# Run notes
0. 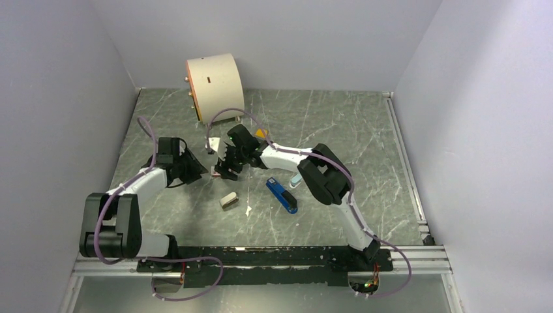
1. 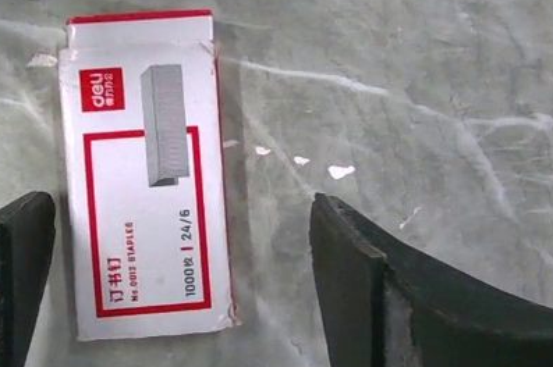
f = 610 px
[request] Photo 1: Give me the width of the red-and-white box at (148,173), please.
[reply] 36 millimetres.
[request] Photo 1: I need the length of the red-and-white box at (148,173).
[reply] 75 millimetres.
